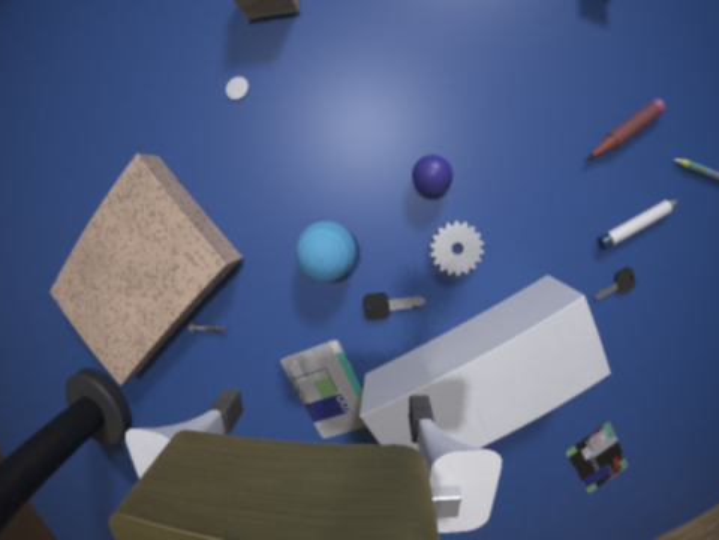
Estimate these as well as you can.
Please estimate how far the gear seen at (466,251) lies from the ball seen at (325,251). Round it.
10 cm
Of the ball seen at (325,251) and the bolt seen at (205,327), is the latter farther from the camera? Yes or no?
yes
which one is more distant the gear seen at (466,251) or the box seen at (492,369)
the gear
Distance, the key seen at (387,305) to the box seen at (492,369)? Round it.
10 cm
